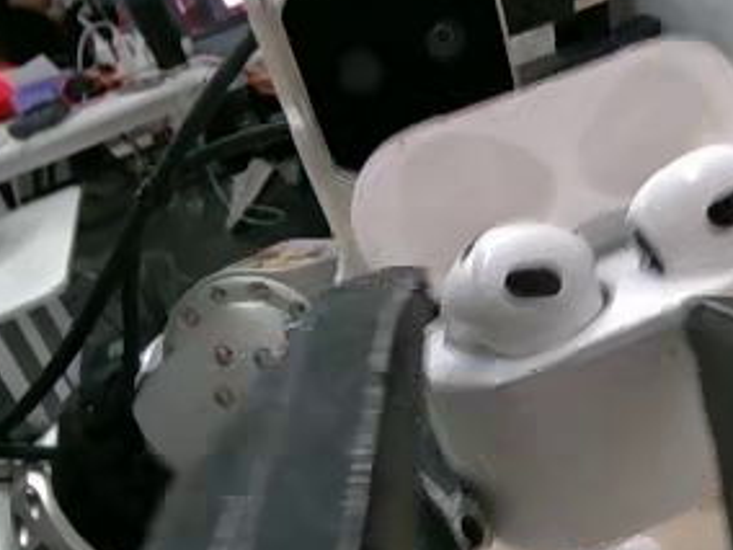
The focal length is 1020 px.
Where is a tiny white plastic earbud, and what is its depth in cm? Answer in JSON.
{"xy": [522, 293], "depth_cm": 11.8}
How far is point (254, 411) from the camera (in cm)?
6.9
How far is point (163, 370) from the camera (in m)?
0.280
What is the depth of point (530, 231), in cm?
11.8
